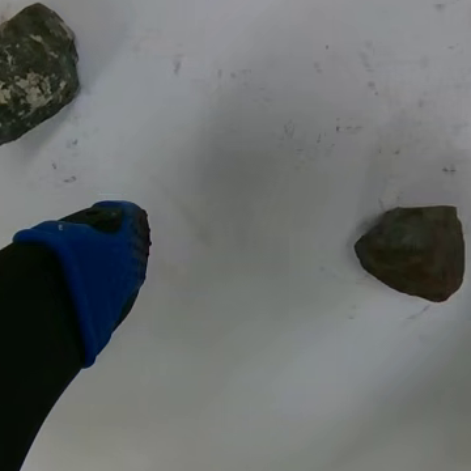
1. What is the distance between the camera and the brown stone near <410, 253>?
11 centimeters
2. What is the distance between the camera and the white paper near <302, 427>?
16 centimeters
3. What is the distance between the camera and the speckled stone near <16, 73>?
10 centimeters
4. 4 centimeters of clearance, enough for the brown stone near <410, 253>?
yes
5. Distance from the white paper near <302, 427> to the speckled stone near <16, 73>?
12 centimeters
